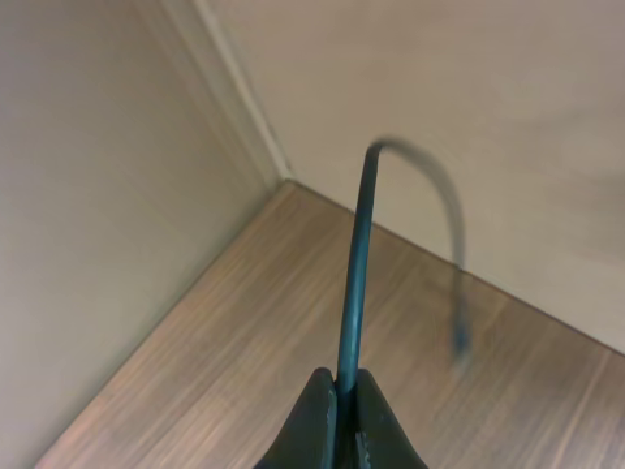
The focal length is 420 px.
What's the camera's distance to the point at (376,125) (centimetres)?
41.7

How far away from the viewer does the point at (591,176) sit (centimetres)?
28.9

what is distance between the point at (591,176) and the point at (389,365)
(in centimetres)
32.1

